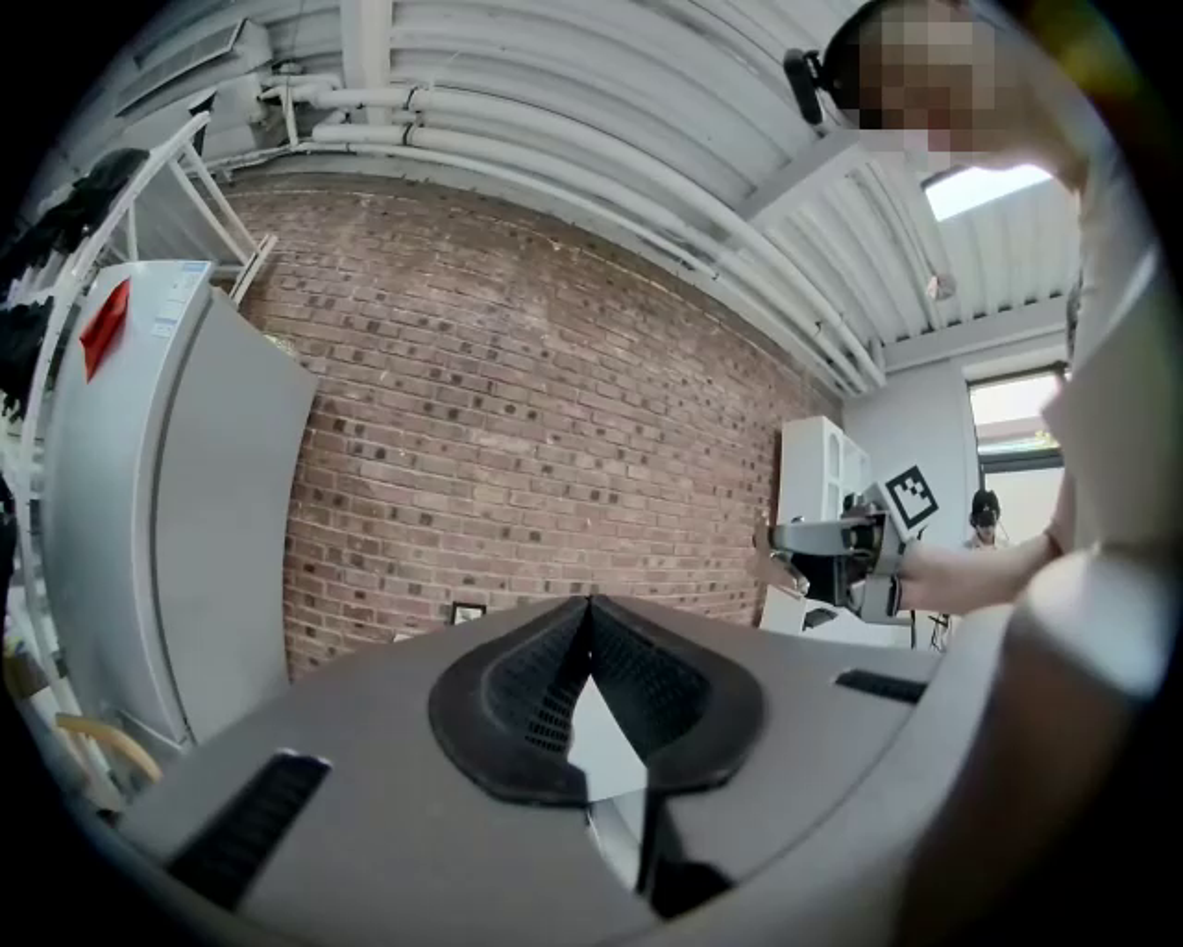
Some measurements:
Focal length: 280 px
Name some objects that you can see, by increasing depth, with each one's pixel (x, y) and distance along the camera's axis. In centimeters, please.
- small picture frame: [463, 613], 80.8 cm
- white cabinet: [821, 465], 130.4 cm

